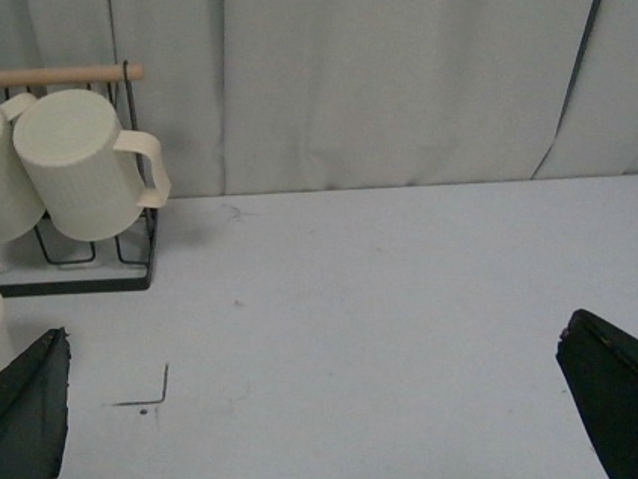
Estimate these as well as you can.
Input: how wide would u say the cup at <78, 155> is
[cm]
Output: 8.8 cm
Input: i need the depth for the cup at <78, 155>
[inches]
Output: 16.3 in
